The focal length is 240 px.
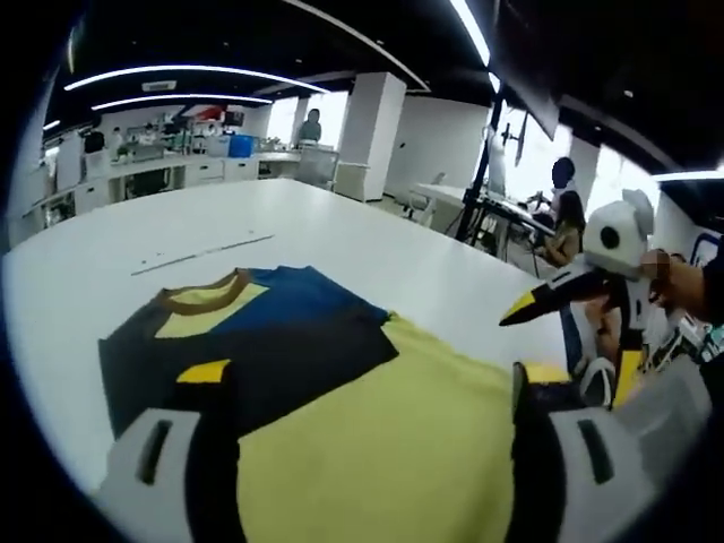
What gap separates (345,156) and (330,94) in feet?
7.372

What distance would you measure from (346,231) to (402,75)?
4.484 m

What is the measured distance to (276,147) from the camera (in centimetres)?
440.2

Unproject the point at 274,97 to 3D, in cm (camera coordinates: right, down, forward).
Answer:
(-285.6, -491.9, 525.0)

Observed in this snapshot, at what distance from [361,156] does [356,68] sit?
6.166 ft

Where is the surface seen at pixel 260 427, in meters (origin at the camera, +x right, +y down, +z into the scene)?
(-0.085, 0.121, 0.136)

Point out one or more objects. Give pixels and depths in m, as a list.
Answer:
- white table (385,256): 0.469 m

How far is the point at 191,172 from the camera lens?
5.097 feet

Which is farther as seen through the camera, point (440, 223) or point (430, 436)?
point (440, 223)

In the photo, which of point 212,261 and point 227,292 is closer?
point 227,292

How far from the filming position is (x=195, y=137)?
12.033 ft

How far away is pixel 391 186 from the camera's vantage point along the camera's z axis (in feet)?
16.237

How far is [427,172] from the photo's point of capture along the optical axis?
4509 millimetres

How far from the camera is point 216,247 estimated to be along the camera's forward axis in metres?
0.360

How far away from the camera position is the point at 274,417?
0.482 feet

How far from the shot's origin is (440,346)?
0.264 m

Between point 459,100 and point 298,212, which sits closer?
point 298,212

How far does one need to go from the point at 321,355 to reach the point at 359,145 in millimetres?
4324
